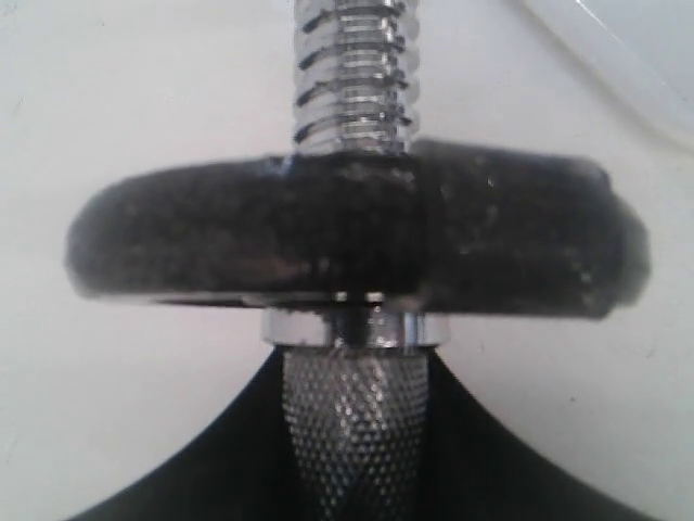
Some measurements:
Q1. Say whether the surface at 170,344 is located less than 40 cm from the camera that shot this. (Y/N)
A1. Y

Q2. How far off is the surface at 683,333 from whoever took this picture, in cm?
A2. 16.5 cm

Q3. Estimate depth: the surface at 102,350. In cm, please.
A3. 22.0 cm

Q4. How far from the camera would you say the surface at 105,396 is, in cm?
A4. 21.4 cm

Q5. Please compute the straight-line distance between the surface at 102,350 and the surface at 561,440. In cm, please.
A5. 17.5 cm

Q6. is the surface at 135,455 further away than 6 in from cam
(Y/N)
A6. Y

